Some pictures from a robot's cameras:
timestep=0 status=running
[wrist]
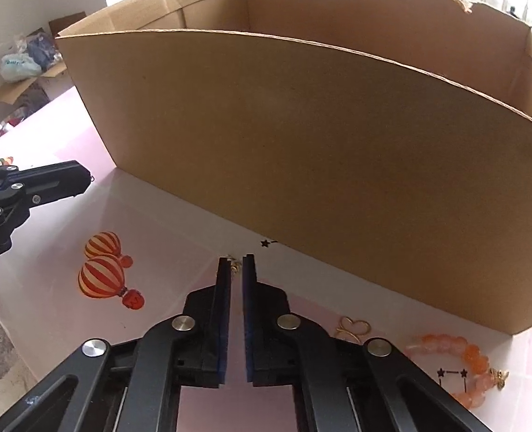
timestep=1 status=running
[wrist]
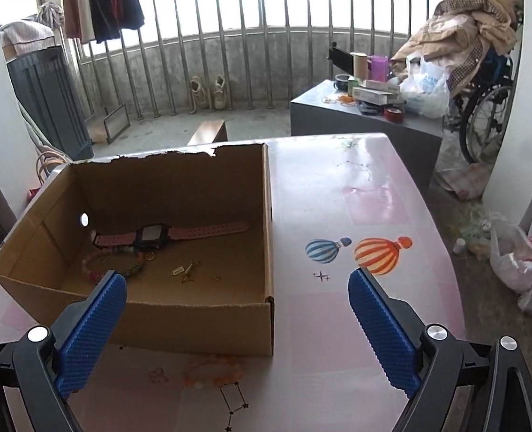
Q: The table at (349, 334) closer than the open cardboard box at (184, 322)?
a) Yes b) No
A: b
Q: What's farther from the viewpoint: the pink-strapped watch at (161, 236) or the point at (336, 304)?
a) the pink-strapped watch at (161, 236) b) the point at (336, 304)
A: a
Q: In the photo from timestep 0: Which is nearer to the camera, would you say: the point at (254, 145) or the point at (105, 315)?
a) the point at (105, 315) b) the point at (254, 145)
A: b
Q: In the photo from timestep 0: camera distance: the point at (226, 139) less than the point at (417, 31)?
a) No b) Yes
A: b
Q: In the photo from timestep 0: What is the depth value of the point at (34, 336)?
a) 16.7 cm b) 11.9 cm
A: b
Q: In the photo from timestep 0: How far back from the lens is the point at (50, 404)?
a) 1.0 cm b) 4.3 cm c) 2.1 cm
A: b
